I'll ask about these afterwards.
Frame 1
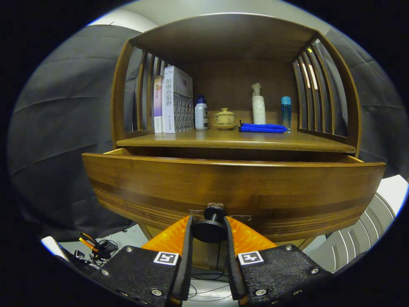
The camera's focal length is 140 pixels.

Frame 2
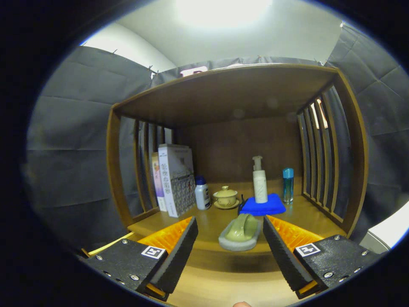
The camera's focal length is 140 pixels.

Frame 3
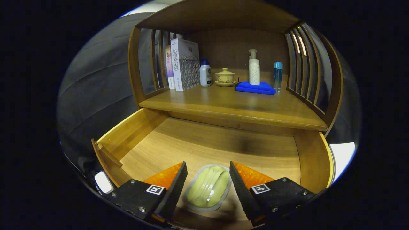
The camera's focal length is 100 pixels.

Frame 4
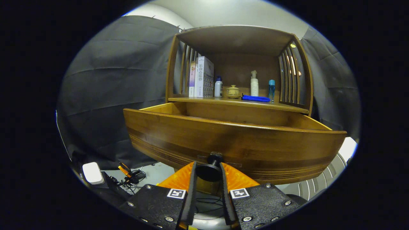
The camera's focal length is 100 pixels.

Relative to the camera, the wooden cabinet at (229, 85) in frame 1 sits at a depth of 50.0 cm.
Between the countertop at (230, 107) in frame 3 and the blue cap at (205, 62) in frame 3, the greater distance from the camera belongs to the blue cap.
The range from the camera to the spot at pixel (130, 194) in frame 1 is 17.5 cm.
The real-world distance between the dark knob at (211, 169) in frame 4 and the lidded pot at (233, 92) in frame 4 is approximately 47.5 cm.
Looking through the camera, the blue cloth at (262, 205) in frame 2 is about 36.8 cm away.
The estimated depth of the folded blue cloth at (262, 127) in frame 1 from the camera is 36.3 cm.
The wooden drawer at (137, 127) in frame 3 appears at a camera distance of 28.5 cm.
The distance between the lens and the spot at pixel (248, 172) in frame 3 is 10.2 cm.
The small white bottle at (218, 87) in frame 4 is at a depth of 52.2 cm.
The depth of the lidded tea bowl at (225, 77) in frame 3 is 35.8 cm.
